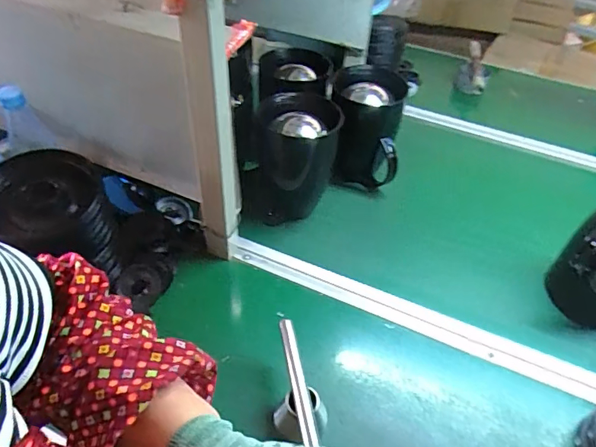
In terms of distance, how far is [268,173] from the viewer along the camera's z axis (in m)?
0.805

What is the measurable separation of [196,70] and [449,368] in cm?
49.4

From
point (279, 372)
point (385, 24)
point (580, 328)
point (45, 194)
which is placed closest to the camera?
point (45, 194)

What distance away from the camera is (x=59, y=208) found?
1.897 feet

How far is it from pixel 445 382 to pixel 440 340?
0.070m

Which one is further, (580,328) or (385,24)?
(385,24)

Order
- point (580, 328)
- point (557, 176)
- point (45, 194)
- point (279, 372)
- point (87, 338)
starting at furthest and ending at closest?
point (557, 176) → point (580, 328) → point (279, 372) → point (45, 194) → point (87, 338)

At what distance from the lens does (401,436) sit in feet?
1.882

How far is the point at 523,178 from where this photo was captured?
1.034 metres

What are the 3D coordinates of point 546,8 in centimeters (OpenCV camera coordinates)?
(101.6, -88.1, 193.8)

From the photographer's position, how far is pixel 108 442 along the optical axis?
318mm

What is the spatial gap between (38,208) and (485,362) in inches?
23.99

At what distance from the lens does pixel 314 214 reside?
837 mm

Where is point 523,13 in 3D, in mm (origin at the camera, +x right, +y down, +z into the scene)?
(907, -844, 1903)

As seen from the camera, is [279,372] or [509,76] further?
[509,76]

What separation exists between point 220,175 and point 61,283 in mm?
312

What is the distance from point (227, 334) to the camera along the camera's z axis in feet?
2.170

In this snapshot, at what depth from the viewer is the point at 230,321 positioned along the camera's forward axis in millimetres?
675

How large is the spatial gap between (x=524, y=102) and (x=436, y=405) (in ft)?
2.942

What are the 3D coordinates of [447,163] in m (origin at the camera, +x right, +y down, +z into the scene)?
(0.335, -0.135, 1.064)

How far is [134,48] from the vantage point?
1.951ft

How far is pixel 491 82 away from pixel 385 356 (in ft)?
2.718
